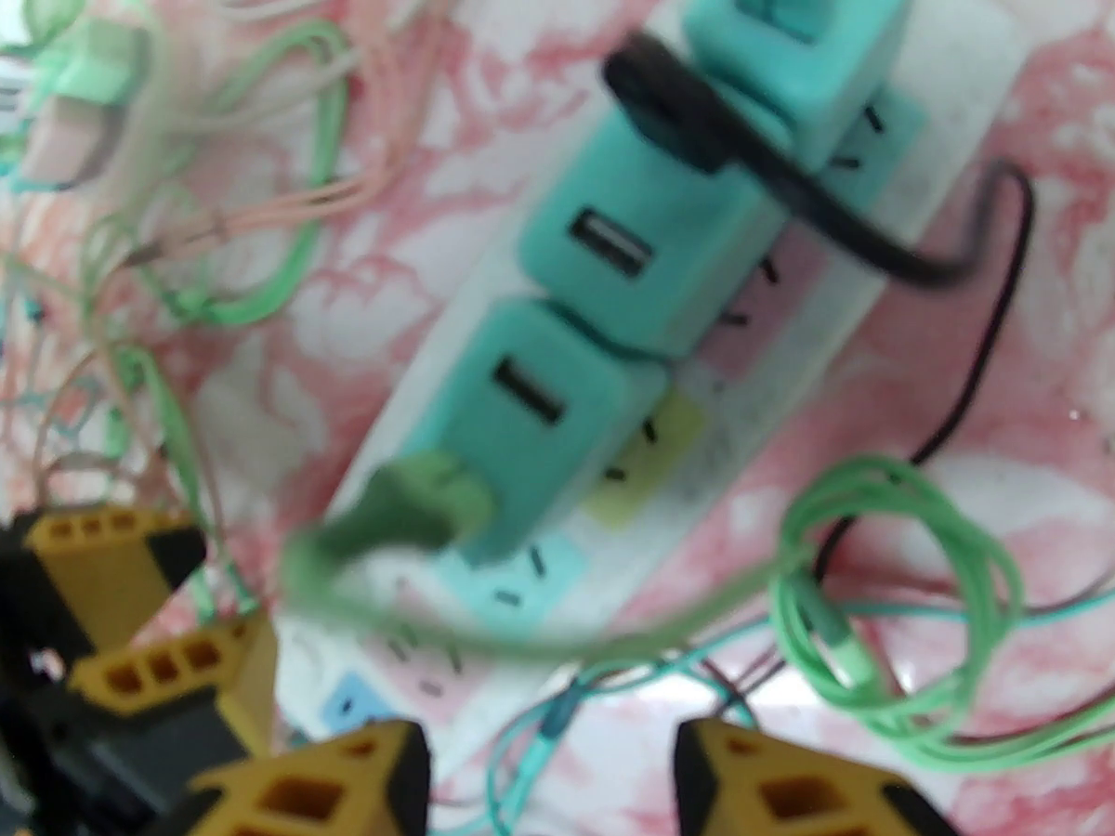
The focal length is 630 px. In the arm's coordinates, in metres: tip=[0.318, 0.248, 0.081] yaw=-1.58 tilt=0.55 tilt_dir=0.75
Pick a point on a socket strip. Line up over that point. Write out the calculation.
Socket strip: at (756, 368)
Where the gripper would land: (675, 605)
Offset right in the picture ≈ 0.022 m
Offset up in the picture ≈ 0.063 m
Picture right, in the arm's axes = (cos(yaw), sin(yaw)) = (cos(-1.58), sin(-1.58)) = (-0.009, -1.000)
Picture up, in the arm's axes = (-sin(yaw), cos(yaw)) = (1.000, -0.009)
Move = offset right × picture right + offset up × picture up = 0.022 × (-0.009, -1.000) + 0.063 × (1.000, -0.009) = (0.063, -0.023) m
New position = tip + move = (0.318, 0.248) + (0.063, -0.023) = (0.381, 0.225) m
Length of the move = √(0.063² + (-0.023)²) = 0.067 m
Lined up to begin with (within 0.02 m)? 0.067 ≥ 0.02, so no
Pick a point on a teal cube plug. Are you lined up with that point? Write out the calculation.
Teal cube plug: at (818, 84)
Where the gripper would land: (675, 605)
Offset right in the picture ≈ 0.038 m
Offset up in the picture ≈ 0.099 m
Picture right, in the arm's axes = (cos(yaw), sin(yaw)) = (cos(-1.58), sin(-1.58)) = (-0.009, -1.000)
Picture up, in the arm's axes = (-sin(yaw), cos(yaw)) = (1.000, -0.009)
Move = offset right × picture right + offset up × picture up = 0.038 × (-0.009, -1.000) + 0.099 × (1.000, -0.009) = (0.099, -0.039) m
New position = tip + move = (0.318, 0.248) + (0.099, -0.039) = (0.417, 0.209) m
Length of the move = √(0.099² + (-0.039)²) = 0.106 m
Lined up (within 0.02 m)? 0.106 ≥ 0.02, so no
